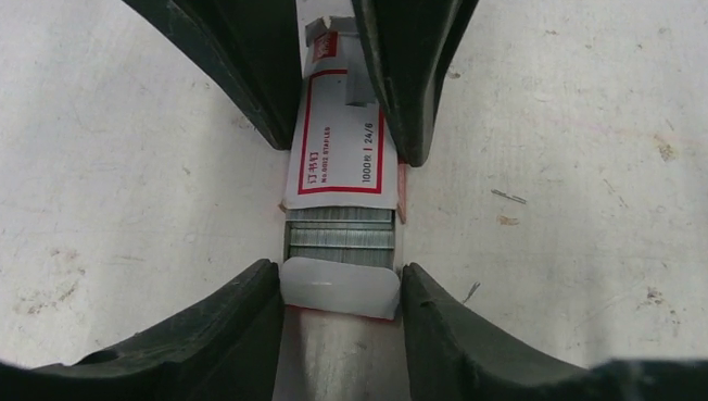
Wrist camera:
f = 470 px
Q: Can you tell how far the surface at (418,91) is from the camera, in centimetres? Don't use digits.
A: Twelve centimetres.
Q: Find the depth of the surface at (168,74). Measure in centimetres. Don't use digits.
A: Nineteen centimetres.
Q: When you look at this photo, can you tell me which of the two, the surface at (276,227) or the surface at (237,29), is positioned farther away from the camera that took it?
A: The surface at (276,227).
Q: Which sits further from the lens, the surface at (283,237) or the surface at (210,361)?
A: The surface at (283,237).
Q: The surface at (545,192): more than 30 centimetres from the lens or not?
A: No.
Q: Not the pixel distance, the real one: how far is the surface at (168,74) from the surface at (283,237), in centimetres? Don't use digits.
A: Nine centimetres.
